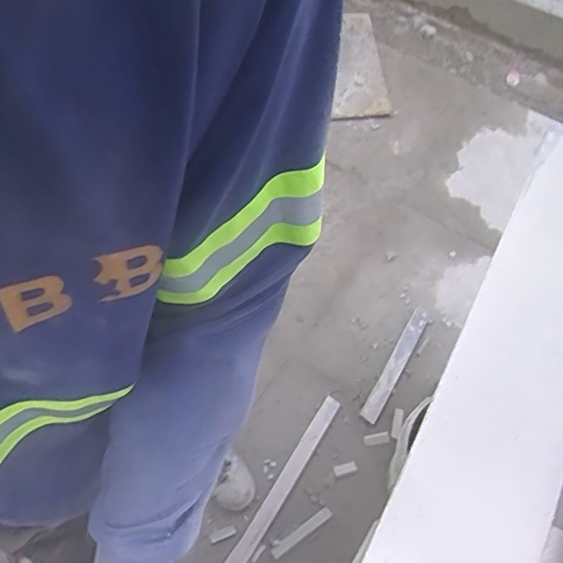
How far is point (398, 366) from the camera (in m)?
1.445
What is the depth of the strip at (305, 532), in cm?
126.9
